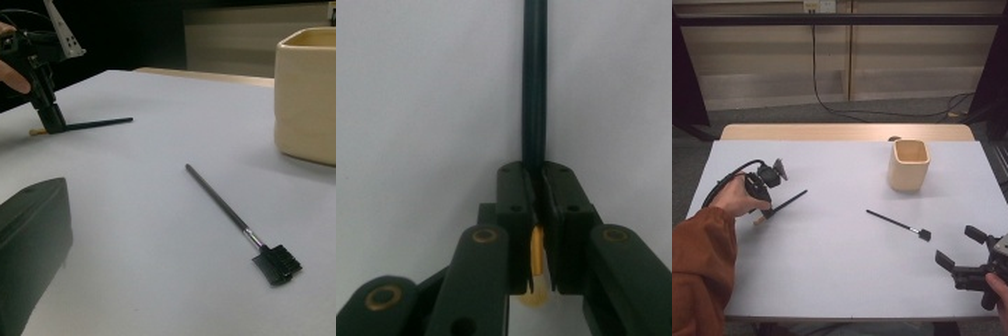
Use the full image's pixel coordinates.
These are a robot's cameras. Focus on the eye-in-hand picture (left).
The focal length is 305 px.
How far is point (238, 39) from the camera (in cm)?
159.6
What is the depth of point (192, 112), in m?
0.44
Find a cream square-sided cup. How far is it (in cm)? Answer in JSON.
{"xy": [329, 91], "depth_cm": 24.7}
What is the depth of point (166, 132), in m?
0.40
